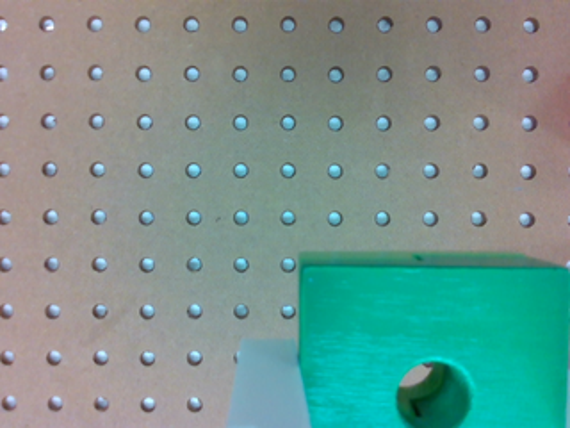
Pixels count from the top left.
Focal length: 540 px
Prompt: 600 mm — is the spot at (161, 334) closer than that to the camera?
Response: yep

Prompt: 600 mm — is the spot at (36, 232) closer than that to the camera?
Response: yep

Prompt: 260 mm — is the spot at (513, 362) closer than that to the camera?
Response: yep

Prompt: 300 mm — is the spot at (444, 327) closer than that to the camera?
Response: yep

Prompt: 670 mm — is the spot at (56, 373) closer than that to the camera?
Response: yep

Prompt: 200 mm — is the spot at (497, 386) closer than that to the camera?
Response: yep

